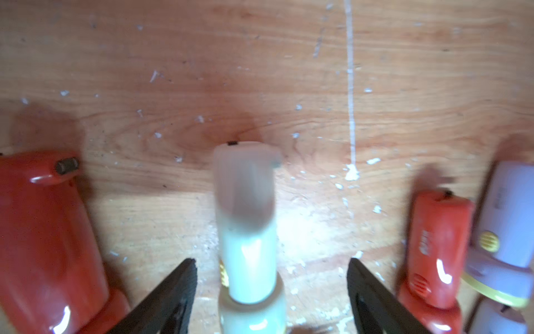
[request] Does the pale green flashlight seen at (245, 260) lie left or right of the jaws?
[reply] Left.
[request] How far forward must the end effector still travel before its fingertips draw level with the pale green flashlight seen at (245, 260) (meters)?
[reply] 0.008m.
